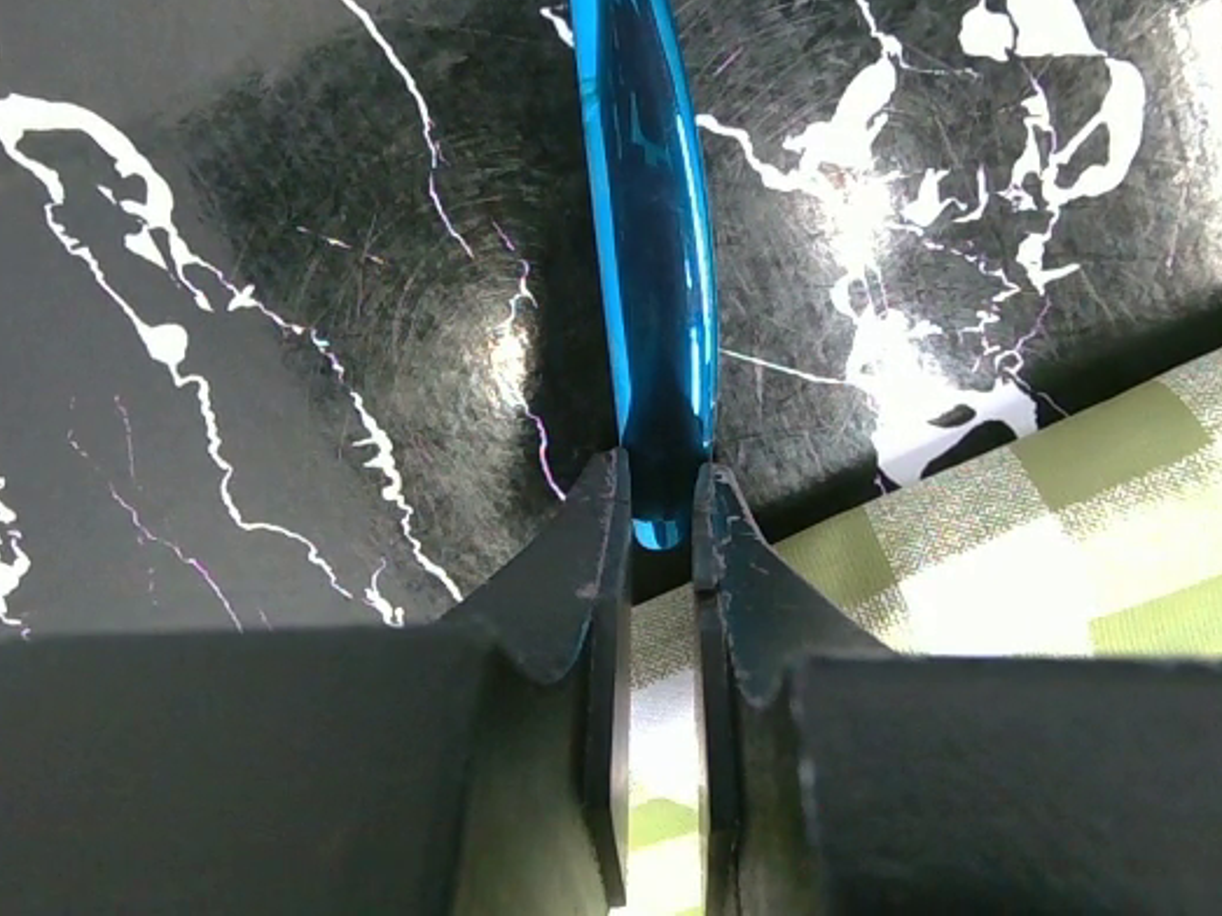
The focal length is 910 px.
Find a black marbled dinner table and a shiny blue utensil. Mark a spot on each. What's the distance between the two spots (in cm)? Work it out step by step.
Black marbled dinner table: at (211, 146), depth ≈ 13.5 cm
Shiny blue utensil: at (648, 146), depth ≈ 12.8 cm
Offset in the image plane ≈ 6.6 cm
Depth offset = 13.5 - 12.8 = 0.7 cm
Straight-line distance = √(offset in the image plane² + depth offset²) = √(6.6² + 0.7²) = 6.6 cm
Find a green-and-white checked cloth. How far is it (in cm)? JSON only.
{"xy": [1190, 498], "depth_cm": 13.2}
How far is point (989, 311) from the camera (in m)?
0.146
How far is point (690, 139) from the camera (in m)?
0.130
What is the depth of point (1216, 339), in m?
0.149
